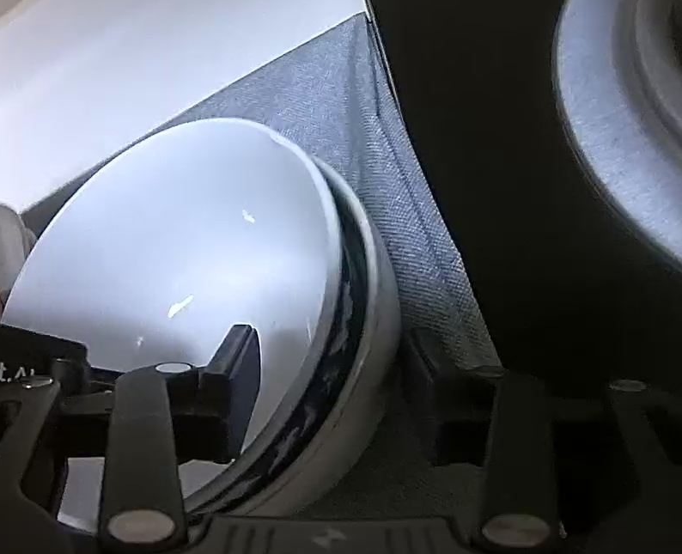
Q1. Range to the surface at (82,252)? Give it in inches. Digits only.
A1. 7.3

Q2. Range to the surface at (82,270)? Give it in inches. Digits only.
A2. 7.3

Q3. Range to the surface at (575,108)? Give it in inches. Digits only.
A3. 7.7

